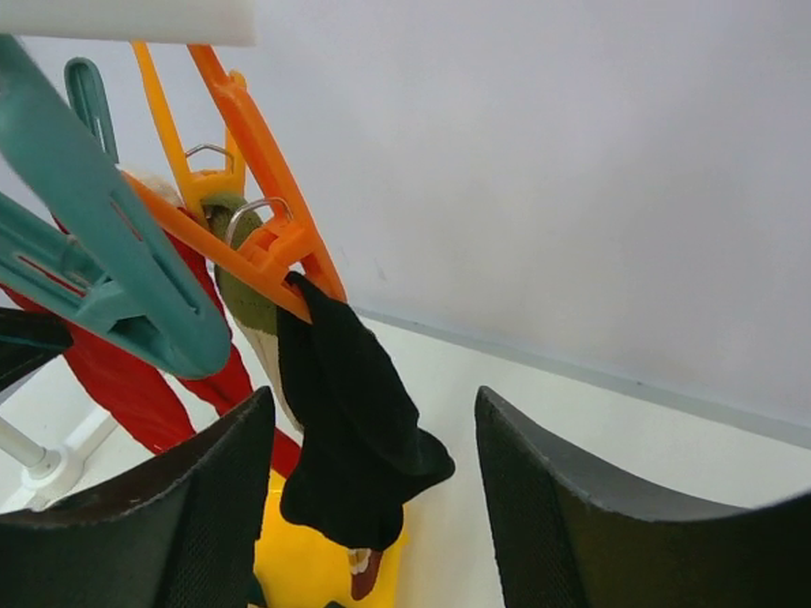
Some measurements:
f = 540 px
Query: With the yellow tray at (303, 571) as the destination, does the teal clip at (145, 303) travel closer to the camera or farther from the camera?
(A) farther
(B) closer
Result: A
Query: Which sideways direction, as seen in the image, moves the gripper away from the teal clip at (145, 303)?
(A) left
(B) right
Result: B
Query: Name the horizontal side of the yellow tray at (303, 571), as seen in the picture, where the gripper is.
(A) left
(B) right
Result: B
